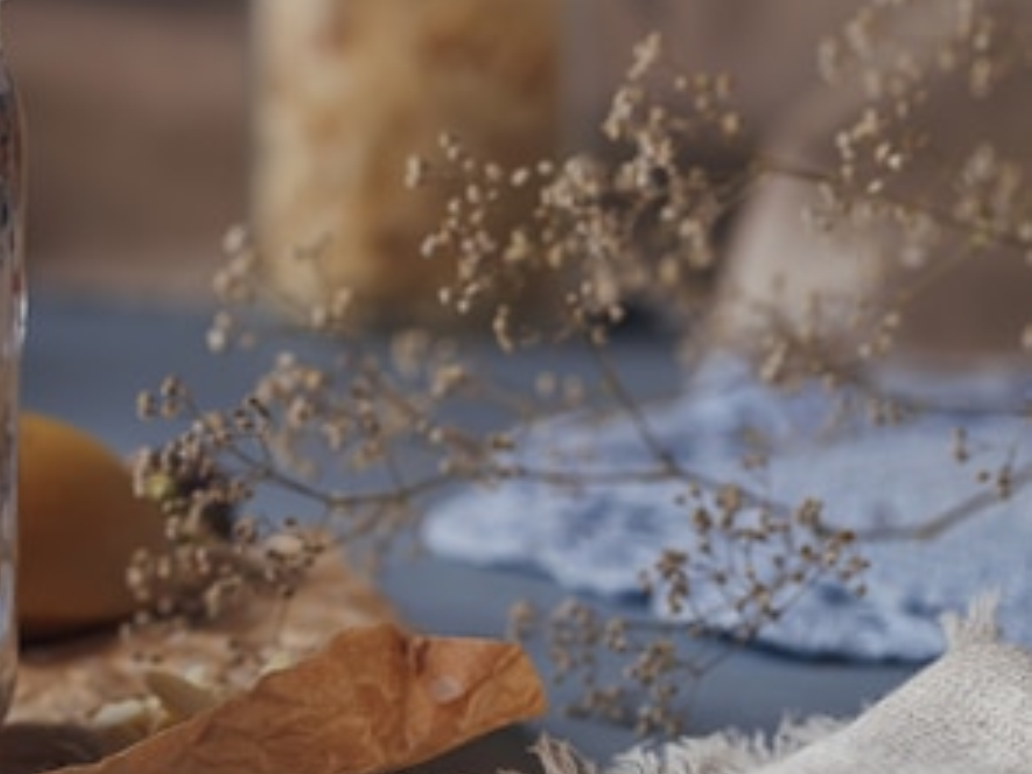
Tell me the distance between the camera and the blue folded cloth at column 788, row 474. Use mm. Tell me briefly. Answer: It's about 940 mm away.
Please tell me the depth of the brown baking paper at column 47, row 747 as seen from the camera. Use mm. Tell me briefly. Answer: Roughly 805 mm from the viewpoint.
